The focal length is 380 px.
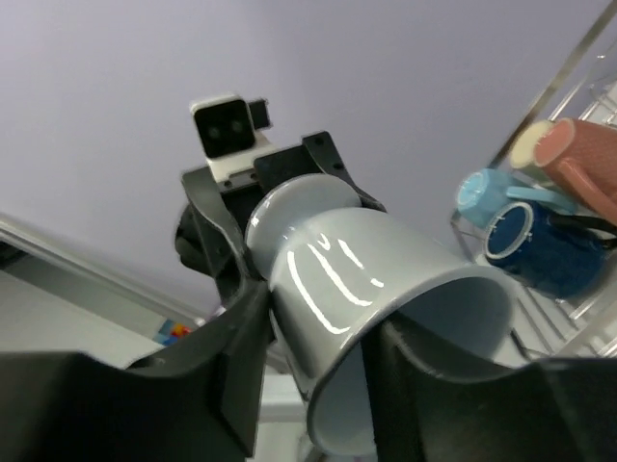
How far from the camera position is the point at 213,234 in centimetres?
23.6

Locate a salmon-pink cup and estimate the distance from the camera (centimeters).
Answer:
(579, 159), 35.0 centimeters

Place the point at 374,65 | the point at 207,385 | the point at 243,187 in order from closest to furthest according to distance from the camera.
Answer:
1. the point at 207,385
2. the point at 243,187
3. the point at 374,65

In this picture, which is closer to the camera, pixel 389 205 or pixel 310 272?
pixel 310 272

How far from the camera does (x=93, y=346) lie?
230.6cm

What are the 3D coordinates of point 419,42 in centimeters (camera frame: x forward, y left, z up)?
(57.1, -15.7, 29.5)

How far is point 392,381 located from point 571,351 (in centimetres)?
5.3

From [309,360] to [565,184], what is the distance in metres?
0.371

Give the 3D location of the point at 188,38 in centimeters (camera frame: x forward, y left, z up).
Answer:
(58.6, 19.9, 31.1)

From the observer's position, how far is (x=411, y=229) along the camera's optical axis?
137 mm

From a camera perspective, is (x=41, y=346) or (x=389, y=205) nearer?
(x=389, y=205)

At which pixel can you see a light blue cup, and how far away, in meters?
(477,192), 0.460 meters

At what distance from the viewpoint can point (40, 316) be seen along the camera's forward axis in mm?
2374

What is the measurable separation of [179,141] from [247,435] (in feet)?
2.089

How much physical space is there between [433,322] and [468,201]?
1.195 feet

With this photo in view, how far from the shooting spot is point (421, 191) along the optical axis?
669 millimetres

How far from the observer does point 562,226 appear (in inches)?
14.67

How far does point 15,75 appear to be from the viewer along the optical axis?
2.034 feet

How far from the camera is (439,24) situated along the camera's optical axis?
0.559 metres

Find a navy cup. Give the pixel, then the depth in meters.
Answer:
(530, 245), 0.380 meters
